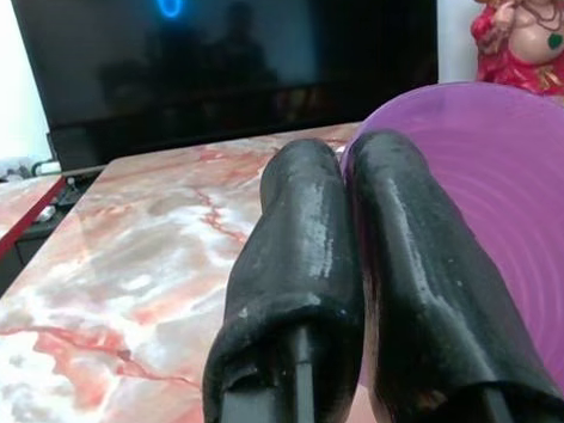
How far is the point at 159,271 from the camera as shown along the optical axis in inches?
18.40

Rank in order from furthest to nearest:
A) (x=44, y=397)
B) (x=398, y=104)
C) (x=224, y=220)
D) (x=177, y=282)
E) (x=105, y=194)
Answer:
(x=105, y=194) > (x=224, y=220) > (x=177, y=282) > (x=44, y=397) > (x=398, y=104)

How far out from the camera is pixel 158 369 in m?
0.32

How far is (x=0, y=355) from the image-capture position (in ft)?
1.19

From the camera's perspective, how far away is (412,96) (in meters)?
0.12

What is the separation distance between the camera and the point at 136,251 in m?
0.52

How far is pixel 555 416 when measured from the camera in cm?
6.5

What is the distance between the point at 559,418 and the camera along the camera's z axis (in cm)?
6.5

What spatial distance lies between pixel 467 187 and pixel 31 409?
299mm

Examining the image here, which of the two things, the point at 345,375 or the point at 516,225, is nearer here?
the point at 345,375

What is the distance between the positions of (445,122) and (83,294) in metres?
0.40

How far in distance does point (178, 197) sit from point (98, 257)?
0.628 feet

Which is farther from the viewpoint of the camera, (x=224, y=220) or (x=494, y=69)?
(x=494, y=69)

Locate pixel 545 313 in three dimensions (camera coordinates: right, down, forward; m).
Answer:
(0.067, 0.026, 0.123)

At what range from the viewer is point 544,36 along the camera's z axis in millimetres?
1095

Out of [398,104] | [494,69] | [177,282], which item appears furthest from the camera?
[494,69]

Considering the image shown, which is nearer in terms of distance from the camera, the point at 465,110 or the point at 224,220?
the point at 465,110

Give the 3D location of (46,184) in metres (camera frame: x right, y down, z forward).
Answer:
(-0.465, -0.054, 0.937)

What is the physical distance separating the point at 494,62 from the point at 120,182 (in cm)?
94.9

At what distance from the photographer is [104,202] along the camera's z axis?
0.71 meters

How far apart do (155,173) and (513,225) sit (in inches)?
30.29

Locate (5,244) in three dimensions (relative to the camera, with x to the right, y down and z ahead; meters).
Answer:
(-0.384, 0.045, 0.661)

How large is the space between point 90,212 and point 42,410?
41.1cm
